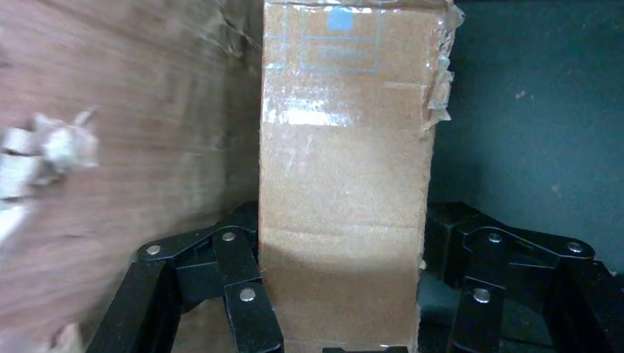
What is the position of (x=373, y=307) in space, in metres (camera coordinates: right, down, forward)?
(0.020, 0.043, 0.123)

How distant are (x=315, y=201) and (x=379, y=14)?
58 millimetres

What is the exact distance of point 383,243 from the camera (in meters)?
0.119

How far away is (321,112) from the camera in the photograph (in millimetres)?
115

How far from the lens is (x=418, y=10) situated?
0.106m

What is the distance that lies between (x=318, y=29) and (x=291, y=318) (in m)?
0.092

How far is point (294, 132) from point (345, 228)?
34mm

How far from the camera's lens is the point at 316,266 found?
0.123 meters

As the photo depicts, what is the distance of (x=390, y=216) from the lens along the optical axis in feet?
0.386

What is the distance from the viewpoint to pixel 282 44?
0.370 ft

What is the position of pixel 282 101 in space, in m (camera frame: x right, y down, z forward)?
(-0.009, -0.023, 0.116)

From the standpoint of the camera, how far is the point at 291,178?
0.391 ft

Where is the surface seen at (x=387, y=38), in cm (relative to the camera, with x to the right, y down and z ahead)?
(2.2, -4.0, 10.8)

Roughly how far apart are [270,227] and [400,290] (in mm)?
46

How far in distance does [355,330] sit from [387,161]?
0.057 metres

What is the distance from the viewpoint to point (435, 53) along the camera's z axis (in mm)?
108

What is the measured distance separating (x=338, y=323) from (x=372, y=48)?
0.088 metres

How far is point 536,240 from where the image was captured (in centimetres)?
11.4
